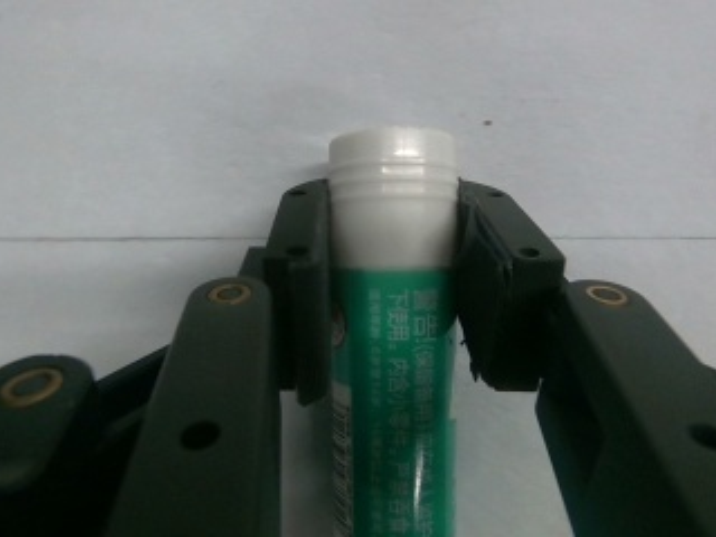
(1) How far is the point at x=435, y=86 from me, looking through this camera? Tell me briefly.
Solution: Roughly 109 mm.
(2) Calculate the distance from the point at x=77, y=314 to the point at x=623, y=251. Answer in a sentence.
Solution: I'd say 124 mm.
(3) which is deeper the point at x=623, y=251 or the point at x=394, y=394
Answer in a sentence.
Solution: The point at x=623, y=251 sits farther back.
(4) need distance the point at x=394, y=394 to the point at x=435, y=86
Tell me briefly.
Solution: Somewhere around 68 mm.
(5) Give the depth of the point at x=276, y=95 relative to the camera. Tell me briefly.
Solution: Approximately 106 mm.
